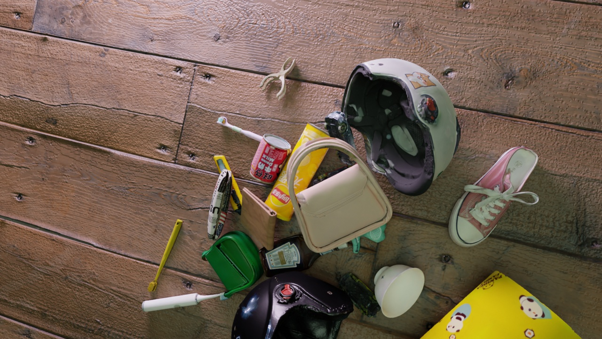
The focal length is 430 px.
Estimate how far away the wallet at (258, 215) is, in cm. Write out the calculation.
Edges: (243, 187), (270, 249)
Physical span ≈ 14.9 cm
Apparent span = √((270 - 243)² + (249 - 187)²) = 68 px
Distance from the camera = focal length × physical span / apparent span = 430 × 14.9 / 68 = 94.2 cm
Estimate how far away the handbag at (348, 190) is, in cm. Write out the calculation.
Edges: (309, 141), (355, 238)
Physical span ≈ 21.3 cm
Apparent span = √((355 - 309)² + (238 - 141)²) = 107 px
Distance from the camera = focal length × physical span / apparent span = 430 × 21.3 / 107 = 85.6 cm
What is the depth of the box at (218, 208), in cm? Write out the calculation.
Edges: (228, 169), (211, 239)
Physical span ≈ 16.1 cm
Apparent span = √((228 - 211)² + (239 - 169)²) = 72 px
Distance from the camera = focal length × physical span / apparent span = 430 × 16.1 / 72 = 96.2 cm
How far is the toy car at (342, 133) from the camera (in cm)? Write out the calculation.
Edges: (330, 112), (354, 164)
Physical span ≈ 11.7 cm
Apparent span = √((354 - 330)² + (164 - 112)²) = 57 px
Distance from the camera = focal length × physical span / apparent span = 430 × 11.7 / 57 = 88.3 cm
